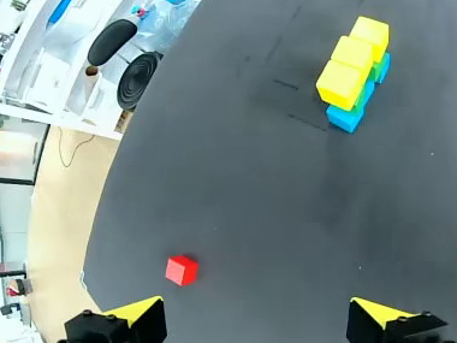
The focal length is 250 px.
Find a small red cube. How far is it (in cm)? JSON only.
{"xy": [183, 268], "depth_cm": 31.7}
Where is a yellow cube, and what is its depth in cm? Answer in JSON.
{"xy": [340, 82], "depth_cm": 18.3}
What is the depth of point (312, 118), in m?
0.282
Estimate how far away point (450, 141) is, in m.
0.214
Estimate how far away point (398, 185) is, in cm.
24.1
